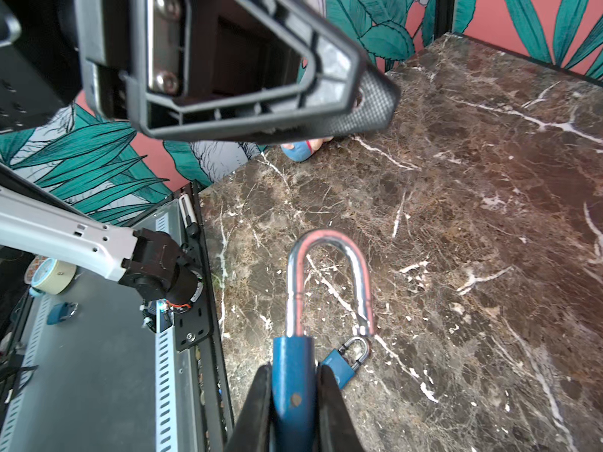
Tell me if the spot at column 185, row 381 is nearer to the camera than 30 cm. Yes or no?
No.
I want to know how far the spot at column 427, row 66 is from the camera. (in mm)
The camera is 587 mm from the spot at column 427, row 66.
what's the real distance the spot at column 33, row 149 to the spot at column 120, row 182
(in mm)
Roughly 159 mm.
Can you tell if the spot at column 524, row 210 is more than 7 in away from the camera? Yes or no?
Yes.
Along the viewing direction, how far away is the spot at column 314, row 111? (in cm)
Around 7.8 cm.
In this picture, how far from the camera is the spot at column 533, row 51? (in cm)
The camera is 51.7 cm from the spot at column 533, row 51.
